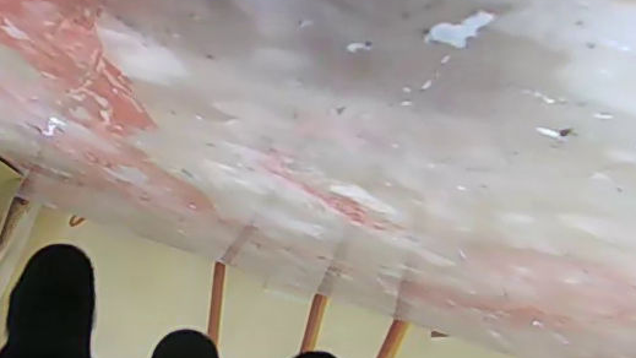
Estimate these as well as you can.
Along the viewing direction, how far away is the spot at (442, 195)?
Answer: 245 mm
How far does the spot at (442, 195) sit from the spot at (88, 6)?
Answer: 132 mm
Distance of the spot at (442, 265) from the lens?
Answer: 327 mm
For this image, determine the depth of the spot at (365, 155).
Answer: 233 mm
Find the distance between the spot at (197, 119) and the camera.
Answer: 249 mm
